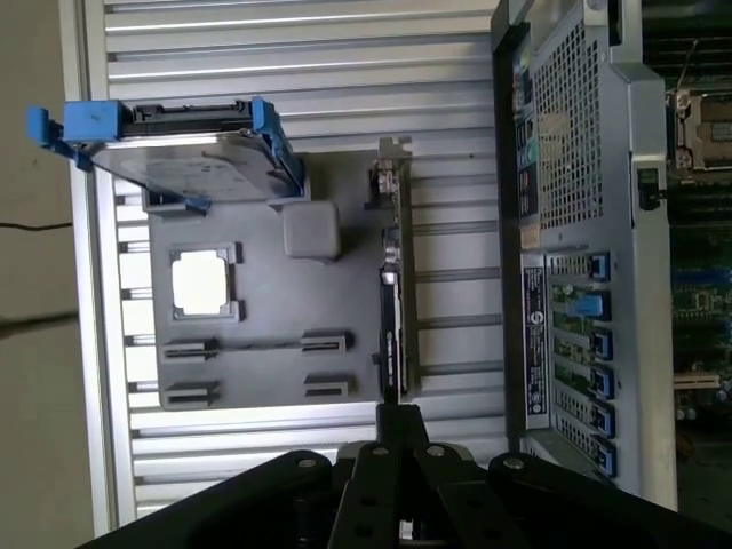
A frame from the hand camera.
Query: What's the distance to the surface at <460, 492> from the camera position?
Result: About 9.0 centimetres
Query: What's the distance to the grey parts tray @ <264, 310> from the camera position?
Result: About 37.1 centimetres
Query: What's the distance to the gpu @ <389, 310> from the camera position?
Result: About 29.9 centimetres
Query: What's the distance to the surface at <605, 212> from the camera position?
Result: About 23.0 centimetres
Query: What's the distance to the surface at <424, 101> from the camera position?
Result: About 37.6 centimetres
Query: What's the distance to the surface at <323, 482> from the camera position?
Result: About 10.3 centimetres
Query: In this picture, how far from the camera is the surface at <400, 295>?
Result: About 29.8 centimetres
